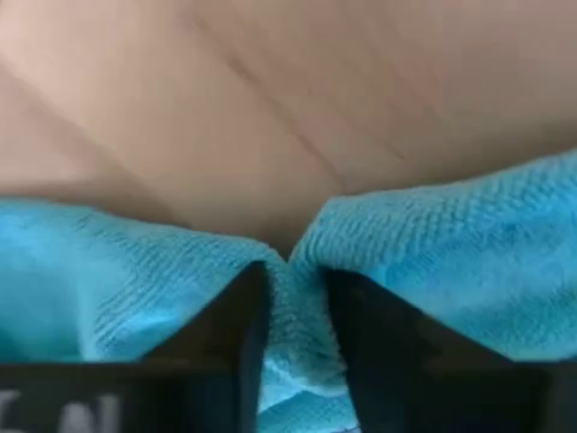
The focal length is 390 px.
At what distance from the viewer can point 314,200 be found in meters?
0.108

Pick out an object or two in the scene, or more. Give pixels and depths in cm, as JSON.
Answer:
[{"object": "cloth", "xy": [296, 283], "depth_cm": 10.2}, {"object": "towel", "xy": [486, 242], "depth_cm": 9.5}]

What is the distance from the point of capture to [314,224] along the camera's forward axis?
100 millimetres

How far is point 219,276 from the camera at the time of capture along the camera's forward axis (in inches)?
4.05

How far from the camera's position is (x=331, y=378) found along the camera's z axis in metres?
0.101

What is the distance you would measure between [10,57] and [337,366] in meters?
0.111

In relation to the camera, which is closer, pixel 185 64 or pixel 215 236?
pixel 185 64

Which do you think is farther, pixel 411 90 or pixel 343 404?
pixel 343 404

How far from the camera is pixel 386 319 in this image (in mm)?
72

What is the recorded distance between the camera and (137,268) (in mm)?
105

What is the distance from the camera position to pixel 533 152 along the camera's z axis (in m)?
0.093

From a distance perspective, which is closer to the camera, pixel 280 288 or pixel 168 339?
pixel 168 339

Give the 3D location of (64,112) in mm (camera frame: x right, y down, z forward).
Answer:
(-58, -27, 99)

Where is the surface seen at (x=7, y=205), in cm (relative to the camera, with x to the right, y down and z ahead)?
(-8.5, -0.3, 11.4)

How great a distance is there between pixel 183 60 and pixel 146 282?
5.7cm

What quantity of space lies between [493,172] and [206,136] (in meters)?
0.072

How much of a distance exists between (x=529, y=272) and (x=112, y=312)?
11.0cm

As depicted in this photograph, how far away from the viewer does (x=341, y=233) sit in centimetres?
9.6
